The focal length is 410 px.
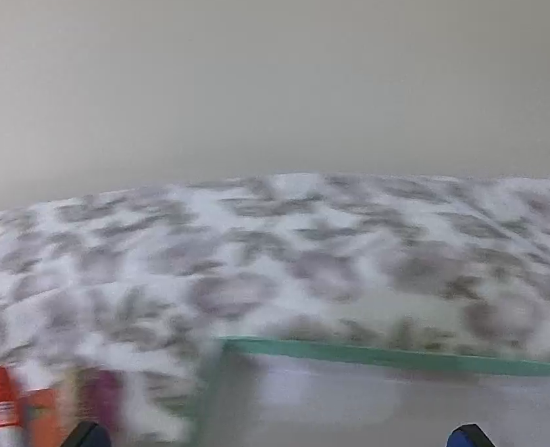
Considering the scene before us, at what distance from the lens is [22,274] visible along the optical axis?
1.174 ft

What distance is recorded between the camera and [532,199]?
14.05 inches

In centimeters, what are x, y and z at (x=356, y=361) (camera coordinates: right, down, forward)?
(5.0, 8.1, 22.9)

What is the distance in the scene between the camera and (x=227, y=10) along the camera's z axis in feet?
1.105

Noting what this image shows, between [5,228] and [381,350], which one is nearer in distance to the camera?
[381,350]

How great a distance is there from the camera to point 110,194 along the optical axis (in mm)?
435

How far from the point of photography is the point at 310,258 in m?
0.321

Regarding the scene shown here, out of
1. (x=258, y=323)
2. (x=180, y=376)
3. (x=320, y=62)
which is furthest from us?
(x=320, y=62)

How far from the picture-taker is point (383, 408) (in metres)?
0.217

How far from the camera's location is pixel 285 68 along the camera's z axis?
0.365m

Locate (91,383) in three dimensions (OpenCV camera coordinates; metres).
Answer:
(-0.129, 0.106, 0.245)

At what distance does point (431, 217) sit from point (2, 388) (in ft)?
1.207

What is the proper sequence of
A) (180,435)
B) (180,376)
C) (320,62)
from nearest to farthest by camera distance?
(180,435) → (180,376) → (320,62)

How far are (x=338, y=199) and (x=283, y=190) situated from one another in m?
0.054

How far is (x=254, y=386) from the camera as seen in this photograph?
23.8 cm

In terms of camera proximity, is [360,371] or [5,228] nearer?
[360,371]

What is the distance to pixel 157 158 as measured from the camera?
434mm

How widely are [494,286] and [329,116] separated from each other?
21.9 centimetres

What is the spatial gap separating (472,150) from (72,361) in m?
0.420

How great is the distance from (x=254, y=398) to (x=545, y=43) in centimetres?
40.9

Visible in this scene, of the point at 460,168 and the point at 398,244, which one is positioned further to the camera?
the point at 460,168

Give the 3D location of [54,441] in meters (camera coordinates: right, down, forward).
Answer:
(-0.141, 0.130, 0.200)

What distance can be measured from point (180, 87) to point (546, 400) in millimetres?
409
